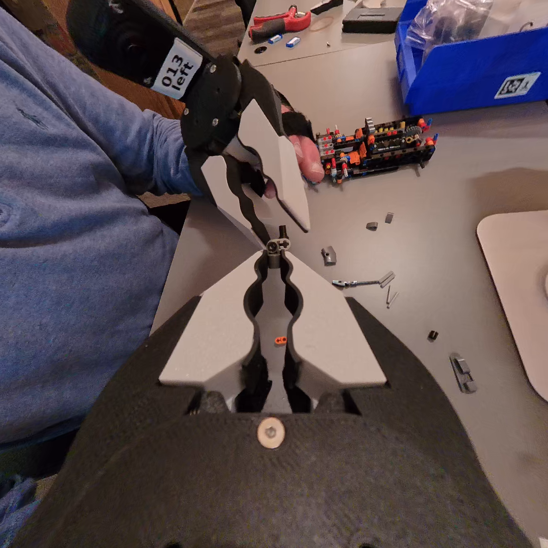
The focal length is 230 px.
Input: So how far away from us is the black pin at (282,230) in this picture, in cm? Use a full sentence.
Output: In this image, the depth of the black pin at (282,230) is roughly 17 cm.
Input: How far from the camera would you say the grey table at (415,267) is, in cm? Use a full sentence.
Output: The grey table at (415,267) lies at roughly 30 cm from the camera.
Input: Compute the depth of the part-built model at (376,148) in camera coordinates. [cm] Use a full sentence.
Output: The camera is separated from the part-built model at (376,148) by 35 cm.
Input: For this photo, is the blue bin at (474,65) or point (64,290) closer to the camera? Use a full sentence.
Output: Comparing the blue bin at (474,65) and point (64,290), the smaller distance from the camera belongs to point (64,290).
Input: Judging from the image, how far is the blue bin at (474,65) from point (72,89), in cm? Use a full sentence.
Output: The vector from the blue bin at (474,65) to point (72,89) has a length of 55 cm.
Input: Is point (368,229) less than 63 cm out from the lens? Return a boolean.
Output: True
